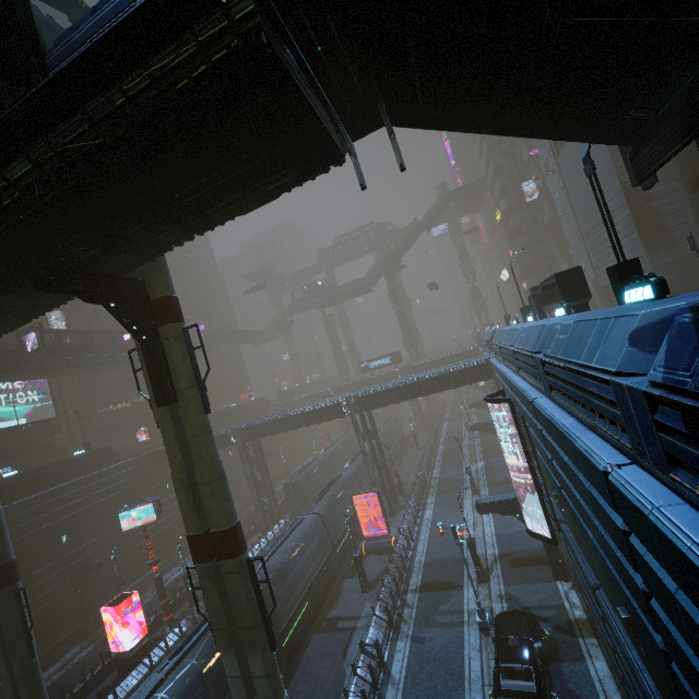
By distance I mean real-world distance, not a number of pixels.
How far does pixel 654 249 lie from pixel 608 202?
16.8ft

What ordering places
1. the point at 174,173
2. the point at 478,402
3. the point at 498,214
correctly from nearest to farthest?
the point at 174,173, the point at 478,402, the point at 498,214

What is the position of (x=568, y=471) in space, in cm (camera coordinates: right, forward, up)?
(533, 850, -296)

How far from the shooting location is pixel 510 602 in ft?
61.8

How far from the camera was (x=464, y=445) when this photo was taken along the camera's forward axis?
47.7 m

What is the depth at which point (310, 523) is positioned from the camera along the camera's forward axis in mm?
26281

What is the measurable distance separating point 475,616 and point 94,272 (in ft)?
77.8

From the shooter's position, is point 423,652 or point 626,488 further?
point 423,652

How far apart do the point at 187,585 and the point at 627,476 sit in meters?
33.1

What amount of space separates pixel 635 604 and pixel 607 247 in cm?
2954

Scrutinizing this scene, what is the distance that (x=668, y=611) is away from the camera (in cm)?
446

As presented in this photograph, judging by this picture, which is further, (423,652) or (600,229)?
(600,229)

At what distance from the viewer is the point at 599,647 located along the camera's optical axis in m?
15.0

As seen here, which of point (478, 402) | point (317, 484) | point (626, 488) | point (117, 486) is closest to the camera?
point (626, 488)

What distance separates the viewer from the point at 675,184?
22.4 m

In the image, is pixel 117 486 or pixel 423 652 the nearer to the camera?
pixel 423 652

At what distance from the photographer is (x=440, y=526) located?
1814 cm

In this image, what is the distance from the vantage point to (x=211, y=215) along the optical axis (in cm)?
1059

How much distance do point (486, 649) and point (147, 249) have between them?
73.3ft

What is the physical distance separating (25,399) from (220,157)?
48.5 meters

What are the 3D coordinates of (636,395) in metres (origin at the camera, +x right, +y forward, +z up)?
(3.69, 4.50, -0.60)

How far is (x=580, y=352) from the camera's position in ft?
22.7

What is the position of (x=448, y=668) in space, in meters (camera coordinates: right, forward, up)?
(4.55, 16.09, -14.71)
